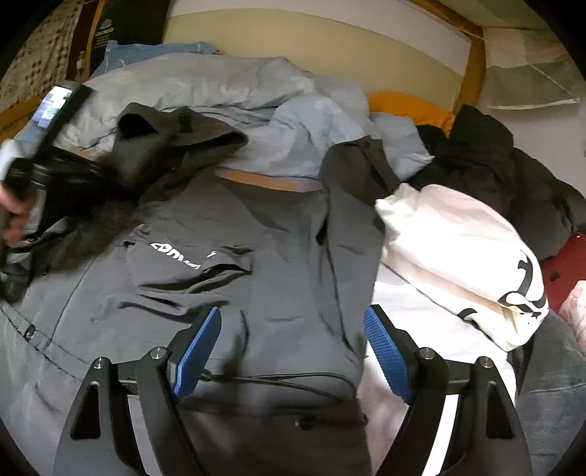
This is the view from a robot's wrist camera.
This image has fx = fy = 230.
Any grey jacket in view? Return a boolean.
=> True
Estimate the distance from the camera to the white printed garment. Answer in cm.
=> The estimated depth of the white printed garment from the camera is 19.3 cm.
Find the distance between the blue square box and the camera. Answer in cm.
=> No blue square box in view, so I can't say.
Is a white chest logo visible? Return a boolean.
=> True
